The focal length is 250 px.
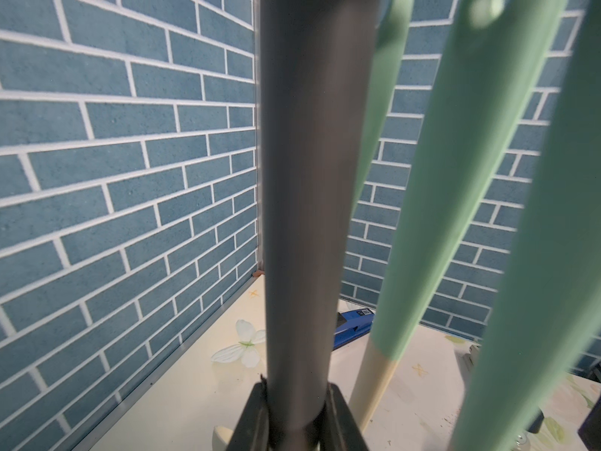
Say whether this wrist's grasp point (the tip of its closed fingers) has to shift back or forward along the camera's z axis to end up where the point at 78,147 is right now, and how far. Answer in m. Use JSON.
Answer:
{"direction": "forward", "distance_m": 0.168}

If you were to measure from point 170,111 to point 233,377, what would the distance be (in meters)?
0.388

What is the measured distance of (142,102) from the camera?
1.023ft

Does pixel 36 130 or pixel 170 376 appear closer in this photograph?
pixel 36 130

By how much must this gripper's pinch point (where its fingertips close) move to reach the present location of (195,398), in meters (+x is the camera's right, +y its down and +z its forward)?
(-0.157, 0.190, 0.273)

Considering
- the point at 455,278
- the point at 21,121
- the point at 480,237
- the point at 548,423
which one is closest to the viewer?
the point at 21,121

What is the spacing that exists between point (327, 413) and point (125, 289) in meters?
0.362

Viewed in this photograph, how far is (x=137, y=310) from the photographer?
359 millimetres

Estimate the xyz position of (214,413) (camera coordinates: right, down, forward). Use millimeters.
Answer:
(-125, 255, 347)

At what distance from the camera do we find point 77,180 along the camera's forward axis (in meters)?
0.264

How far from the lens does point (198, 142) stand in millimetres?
405

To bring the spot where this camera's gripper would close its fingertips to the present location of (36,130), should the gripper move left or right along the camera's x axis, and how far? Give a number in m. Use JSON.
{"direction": "left", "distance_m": 0.239}

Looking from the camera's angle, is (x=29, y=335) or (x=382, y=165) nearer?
(x=29, y=335)

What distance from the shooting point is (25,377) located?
0.250 metres

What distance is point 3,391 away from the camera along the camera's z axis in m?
0.235

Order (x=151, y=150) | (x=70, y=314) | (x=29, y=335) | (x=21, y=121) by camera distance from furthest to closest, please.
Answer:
(x=151, y=150) > (x=70, y=314) > (x=29, y=335) > (x=21, y=121)

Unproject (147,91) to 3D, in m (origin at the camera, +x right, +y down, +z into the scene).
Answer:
(-0.190, -0.154, 0.317)

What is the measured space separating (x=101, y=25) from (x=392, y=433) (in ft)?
1.889

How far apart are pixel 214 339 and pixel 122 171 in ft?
1.022

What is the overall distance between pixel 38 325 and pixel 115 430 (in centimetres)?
17.6

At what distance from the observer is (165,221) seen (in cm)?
37.5

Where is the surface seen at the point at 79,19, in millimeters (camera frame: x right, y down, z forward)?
(-210, -182, 245)

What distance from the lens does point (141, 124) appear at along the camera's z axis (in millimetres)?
315

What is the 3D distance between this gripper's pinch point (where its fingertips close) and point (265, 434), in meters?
0.025

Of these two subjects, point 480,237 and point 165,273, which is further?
point 480,237

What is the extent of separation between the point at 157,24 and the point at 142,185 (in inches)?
7.13

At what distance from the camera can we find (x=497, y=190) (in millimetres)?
458
